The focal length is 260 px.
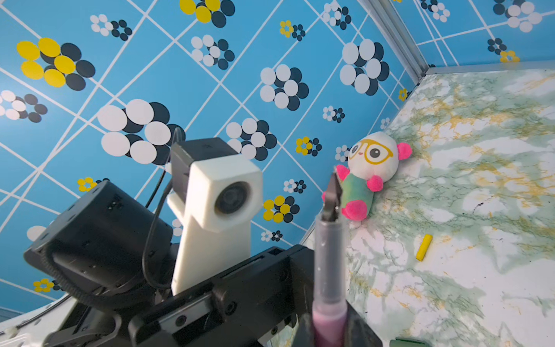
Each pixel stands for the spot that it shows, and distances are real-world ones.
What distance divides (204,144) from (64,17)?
1.724 feet

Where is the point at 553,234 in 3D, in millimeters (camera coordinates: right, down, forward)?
(327, 69, 251)

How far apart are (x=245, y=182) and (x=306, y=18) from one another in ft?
1.85

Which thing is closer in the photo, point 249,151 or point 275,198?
point 249,151

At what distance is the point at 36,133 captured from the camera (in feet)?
1.81

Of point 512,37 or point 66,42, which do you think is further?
point 66,42

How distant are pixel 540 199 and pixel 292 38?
0.54 metres

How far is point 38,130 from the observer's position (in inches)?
21.66

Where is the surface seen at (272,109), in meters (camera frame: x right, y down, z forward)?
(-0.006, -0.142, 0.630)

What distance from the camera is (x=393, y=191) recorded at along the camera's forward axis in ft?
1.63

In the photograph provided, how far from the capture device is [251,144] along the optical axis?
642 millimetres

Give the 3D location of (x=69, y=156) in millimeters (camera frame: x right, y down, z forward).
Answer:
(-387, -28, 573)

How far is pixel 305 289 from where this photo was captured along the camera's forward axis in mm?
176

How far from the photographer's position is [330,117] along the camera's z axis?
66.7 cm

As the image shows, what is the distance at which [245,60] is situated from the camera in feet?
1.93

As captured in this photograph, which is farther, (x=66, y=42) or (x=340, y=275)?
(x=66, y=42)

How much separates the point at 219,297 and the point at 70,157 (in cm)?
55.3

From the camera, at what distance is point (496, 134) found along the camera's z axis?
374mm

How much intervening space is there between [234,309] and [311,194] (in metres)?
0.57

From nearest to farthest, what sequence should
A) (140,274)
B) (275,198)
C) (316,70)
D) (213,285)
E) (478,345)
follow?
(213,285), (140,274), (478,345), (316,70), (275,198)

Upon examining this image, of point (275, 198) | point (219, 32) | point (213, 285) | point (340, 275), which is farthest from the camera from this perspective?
point (275, 198)

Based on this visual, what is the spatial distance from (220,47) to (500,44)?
56.1cm

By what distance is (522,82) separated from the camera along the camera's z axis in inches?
15.08
